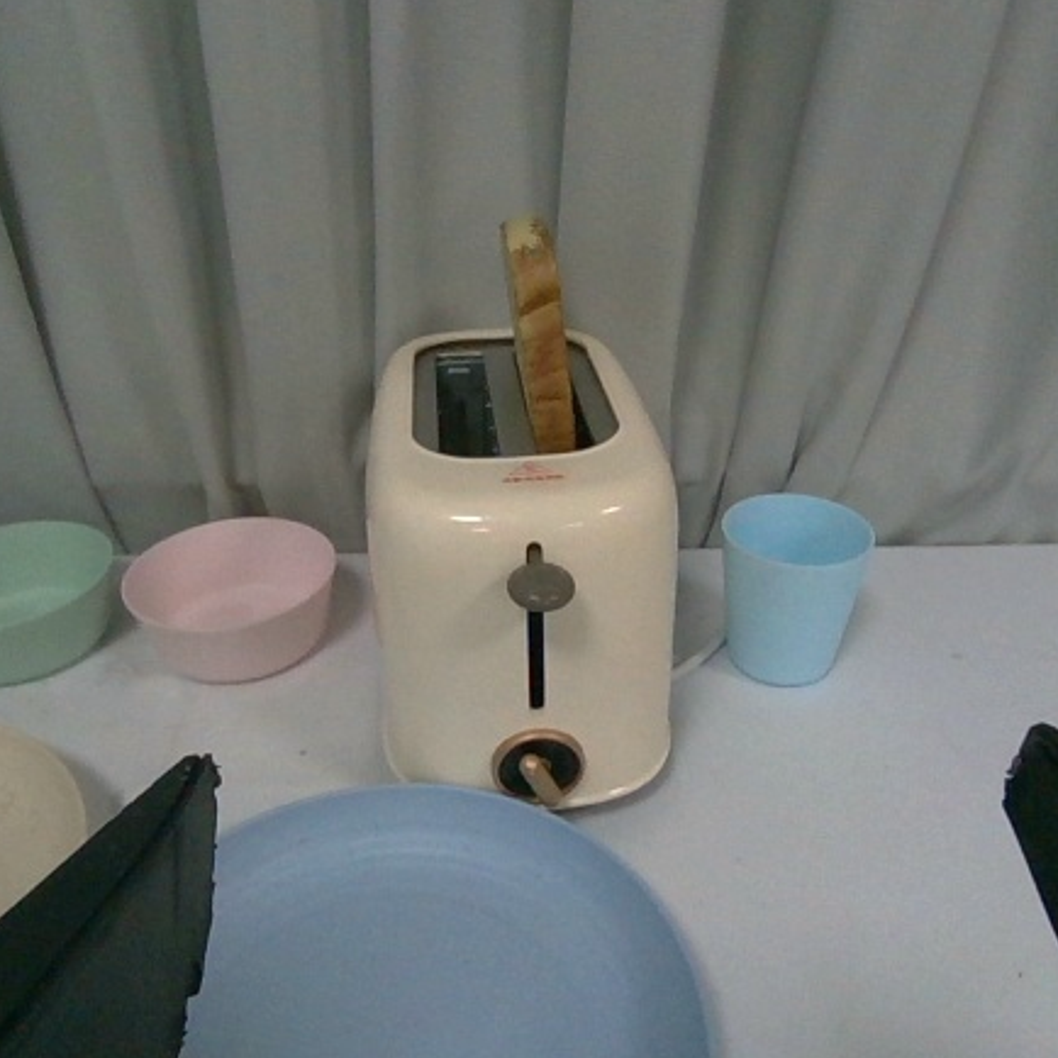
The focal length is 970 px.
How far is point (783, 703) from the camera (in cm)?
50.5
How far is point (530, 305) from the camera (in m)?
0.403
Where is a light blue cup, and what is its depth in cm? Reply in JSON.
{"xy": [791, 639], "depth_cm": 49.6}
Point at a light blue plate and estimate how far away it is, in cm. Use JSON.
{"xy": [427, 947], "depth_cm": 37.2}
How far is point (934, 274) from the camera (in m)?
0.516
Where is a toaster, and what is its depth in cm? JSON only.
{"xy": [525, 569], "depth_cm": 35.1}
